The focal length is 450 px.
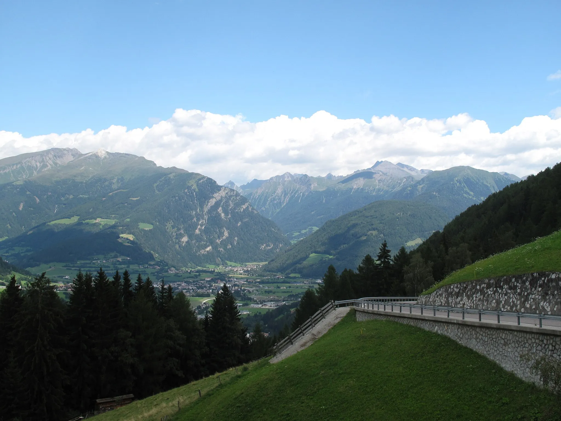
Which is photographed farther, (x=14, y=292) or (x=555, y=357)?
(x=14, y=292)

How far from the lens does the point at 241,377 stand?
36.4m

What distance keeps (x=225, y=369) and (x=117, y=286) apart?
17.4 meters

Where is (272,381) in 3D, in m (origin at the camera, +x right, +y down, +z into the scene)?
(-0.53, 10.80, 28.64)

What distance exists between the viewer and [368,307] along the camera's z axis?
39188mm

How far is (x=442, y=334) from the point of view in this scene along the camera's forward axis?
26672mm

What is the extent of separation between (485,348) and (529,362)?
2.93 metres

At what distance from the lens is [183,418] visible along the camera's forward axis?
3031cm

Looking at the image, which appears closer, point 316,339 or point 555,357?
point 555,357

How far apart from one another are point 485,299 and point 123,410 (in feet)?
103

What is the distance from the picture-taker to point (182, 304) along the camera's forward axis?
60719 millimetres

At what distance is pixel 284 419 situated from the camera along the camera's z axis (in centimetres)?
2444

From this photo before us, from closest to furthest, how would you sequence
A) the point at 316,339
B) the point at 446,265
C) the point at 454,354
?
the point at 454,354
the point at 316,339
the point at 446,265

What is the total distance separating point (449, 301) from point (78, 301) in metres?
36.9

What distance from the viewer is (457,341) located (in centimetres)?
2533

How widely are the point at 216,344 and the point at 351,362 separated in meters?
37.2

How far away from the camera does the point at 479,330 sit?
23.8 meters

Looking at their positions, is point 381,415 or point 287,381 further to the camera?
point 287,381

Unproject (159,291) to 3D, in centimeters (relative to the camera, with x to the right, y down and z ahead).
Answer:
(-1907, 1281, 7162)

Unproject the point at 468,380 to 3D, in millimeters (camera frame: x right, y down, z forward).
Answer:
(9030, 8159, 21875)

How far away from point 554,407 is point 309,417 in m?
11.4

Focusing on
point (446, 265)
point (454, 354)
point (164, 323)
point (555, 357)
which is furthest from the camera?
point (446, 265)

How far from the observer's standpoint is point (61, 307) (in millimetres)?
46688
